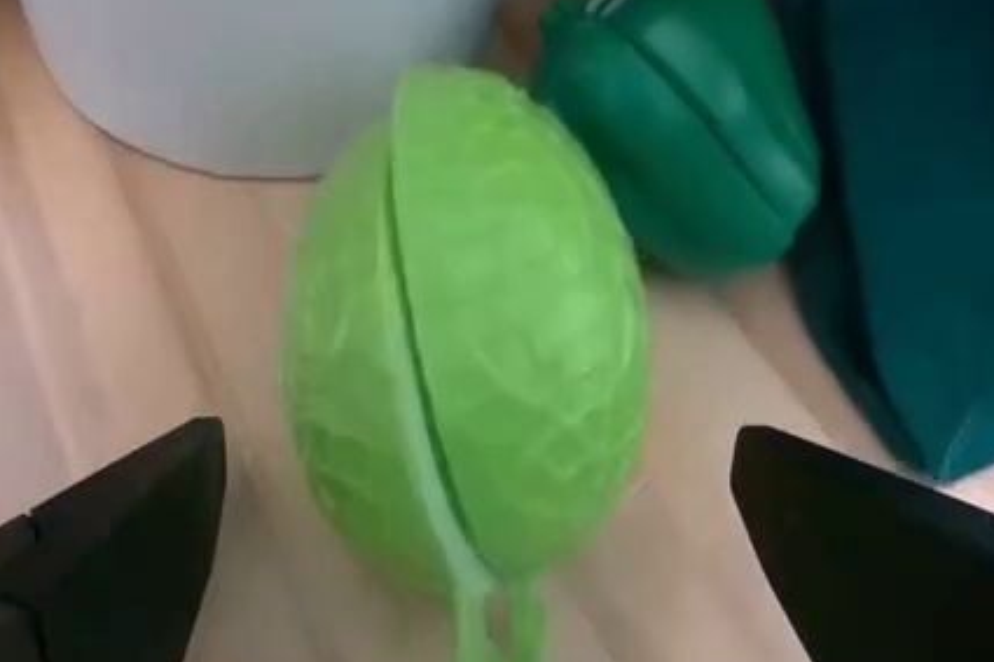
Q: 0.017 meters forward along the gripper axis — would that still leave it short of the white pot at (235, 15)? (Y/N)
A: Y
Q: Determine whether the gripper is lined up with the white pot to a tolerance of 0.05 meters. (Y/N)
A: N
Q: What distance lies between the green toy fruit at (468, 328) and the tips of the gripper? Tell me briefly.
A: About 0.03 meters from the green toy fruit at (468, 328).
